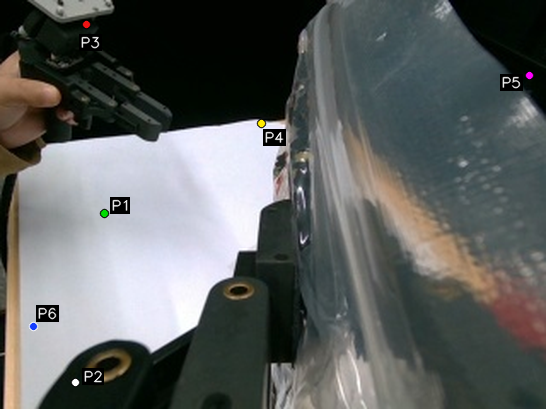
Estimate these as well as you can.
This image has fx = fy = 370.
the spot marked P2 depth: 5.2 centimetres
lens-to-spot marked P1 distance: 50.0 centimetres
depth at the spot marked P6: 38.4 centimetres
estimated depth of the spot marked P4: 71.7 centimetres
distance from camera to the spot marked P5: 102.2 centimetres
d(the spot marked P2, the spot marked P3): 38.0 centimetres
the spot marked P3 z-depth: 34.7 centimetres
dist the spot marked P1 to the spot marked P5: 115.2 centimetres
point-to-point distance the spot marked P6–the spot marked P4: 48.9 centimetres
